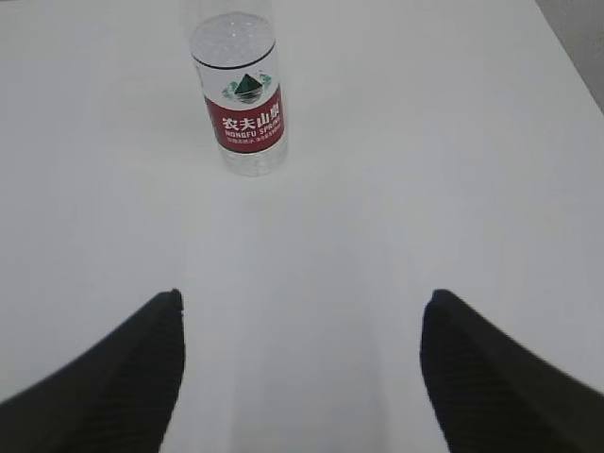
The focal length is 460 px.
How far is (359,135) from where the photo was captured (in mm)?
442

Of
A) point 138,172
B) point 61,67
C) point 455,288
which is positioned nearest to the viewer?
point 455,288

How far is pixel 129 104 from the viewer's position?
18.77 inches

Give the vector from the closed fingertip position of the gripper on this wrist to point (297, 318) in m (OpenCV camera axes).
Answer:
(-0.004, 0.056, 0.222)

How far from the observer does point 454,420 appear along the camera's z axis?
0.10 metres

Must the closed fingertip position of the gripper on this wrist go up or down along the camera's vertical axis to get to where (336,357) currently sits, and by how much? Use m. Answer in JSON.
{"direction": "down", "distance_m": 0.079}

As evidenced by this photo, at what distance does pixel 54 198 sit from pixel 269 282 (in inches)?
8.35

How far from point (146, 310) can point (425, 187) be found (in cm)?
33.6

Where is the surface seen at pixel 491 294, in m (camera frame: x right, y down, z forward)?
(0.140, 0.064, 0.348)

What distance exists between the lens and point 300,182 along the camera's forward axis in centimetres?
41.4

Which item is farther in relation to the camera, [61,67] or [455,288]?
[61,67]

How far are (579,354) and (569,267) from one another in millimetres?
68

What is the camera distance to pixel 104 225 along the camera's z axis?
396 millimetres

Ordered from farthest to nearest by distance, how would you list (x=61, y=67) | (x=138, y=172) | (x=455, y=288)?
(x=61, y=67)
(x=138, y=172)
(x=455, y=288)

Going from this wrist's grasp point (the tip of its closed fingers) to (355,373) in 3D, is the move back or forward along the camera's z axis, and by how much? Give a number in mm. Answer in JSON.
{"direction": "forward", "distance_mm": 199}

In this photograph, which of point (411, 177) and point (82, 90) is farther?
point (82, 90)

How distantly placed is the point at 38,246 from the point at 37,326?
0.234 ft

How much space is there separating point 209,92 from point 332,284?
0.564ft

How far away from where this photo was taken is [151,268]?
0.37 m

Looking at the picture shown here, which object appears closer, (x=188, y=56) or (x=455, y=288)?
(x=455, y=288)

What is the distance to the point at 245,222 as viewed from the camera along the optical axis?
0.39 metres

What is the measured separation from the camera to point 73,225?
0.40 m

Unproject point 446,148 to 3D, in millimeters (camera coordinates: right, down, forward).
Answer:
(132, -56, 430)

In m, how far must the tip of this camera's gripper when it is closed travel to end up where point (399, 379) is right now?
0.23

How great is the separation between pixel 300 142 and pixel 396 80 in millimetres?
128

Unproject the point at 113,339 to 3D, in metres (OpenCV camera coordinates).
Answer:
(-0.037, 0.026, 0.091)

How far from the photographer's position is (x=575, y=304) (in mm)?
342
